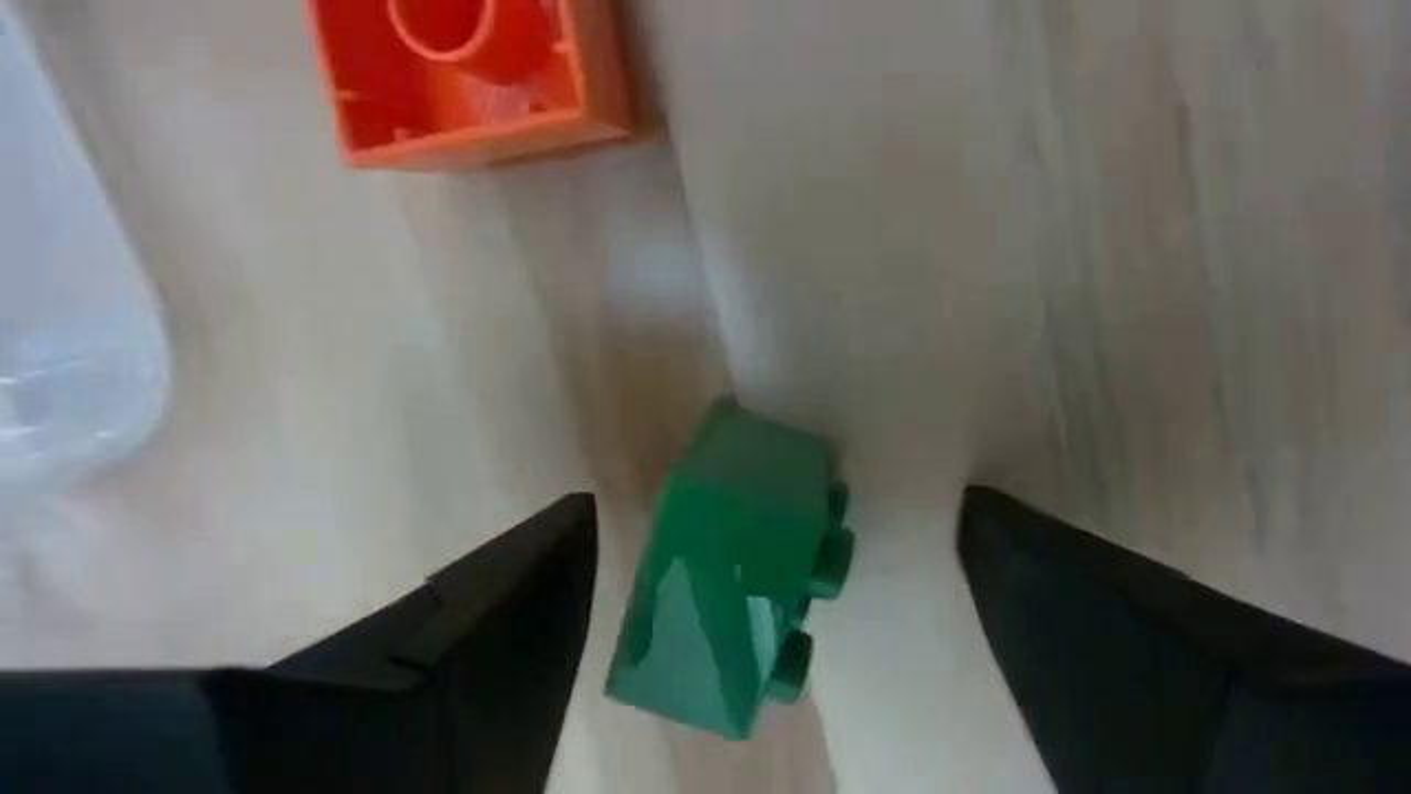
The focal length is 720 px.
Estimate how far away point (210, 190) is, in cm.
11.2
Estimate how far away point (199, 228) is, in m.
0.114
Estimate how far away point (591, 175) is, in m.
0.102
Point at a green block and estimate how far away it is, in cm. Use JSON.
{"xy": [746, 554], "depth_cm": 8.0}
